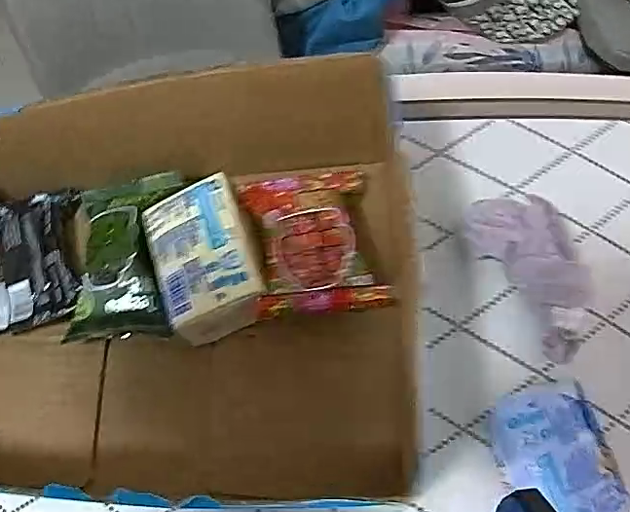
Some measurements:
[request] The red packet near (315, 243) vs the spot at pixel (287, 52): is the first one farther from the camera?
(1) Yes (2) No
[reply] (2) No
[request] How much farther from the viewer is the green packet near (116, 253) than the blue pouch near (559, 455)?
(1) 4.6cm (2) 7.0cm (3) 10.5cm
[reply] (2) 7.0cm
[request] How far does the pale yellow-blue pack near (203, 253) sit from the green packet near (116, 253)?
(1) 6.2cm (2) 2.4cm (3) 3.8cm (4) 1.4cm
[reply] (1) 6.2cm
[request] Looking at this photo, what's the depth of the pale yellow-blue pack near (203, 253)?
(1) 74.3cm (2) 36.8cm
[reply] (2) 36.8cm
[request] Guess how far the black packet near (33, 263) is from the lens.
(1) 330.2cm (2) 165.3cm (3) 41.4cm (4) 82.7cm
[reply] (3) 41.4cm
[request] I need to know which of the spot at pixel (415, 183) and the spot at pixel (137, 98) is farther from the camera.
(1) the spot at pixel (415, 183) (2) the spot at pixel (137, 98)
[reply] (1) the spot at pixel (415, 183)
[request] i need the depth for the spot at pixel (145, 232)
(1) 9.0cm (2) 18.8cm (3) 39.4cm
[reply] (3) 39.4cm
